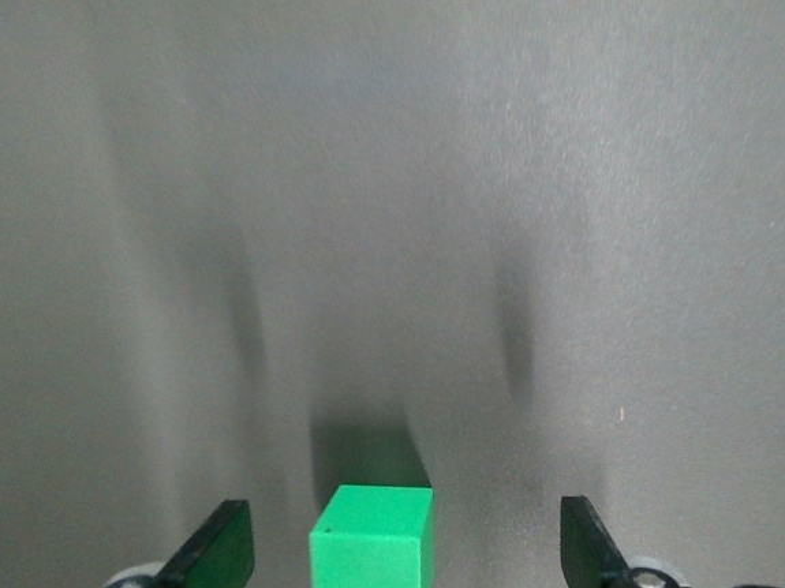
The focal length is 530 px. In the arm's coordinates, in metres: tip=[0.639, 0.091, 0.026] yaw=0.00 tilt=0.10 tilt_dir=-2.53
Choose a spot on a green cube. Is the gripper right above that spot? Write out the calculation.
Green cube: pixel (373, 561)
Where the gripper would land: (407, 533)
Offset right in the image: about -0.010 m
Offset up in the image: about -0.004 m
Image right, in the arm's axes = (cos(yaw), sin(yaw)) = (cos(0.00), sin(0.00)) = (1.000, 0.000)
Image up, in the arm's axes = (-sin(yaw), cos(yaw)) = (0.000, 1.000)
Move = offset right * image right + offset up * image up = -0.010 * (1.000, 0.000) + (-0.004) * (0.000, 1.000) = (-0.010, -0.004) m
New position = tip + move = (0.639, 0.091) + (-0.010, -0.004) = (0.629, 0.087) m
Length of the move = sqrt((-0.010)^2 + (-0.004)^2) = 0.011 m
Lined up (within 0.02 m)? 0.011 < 0.02, so yes
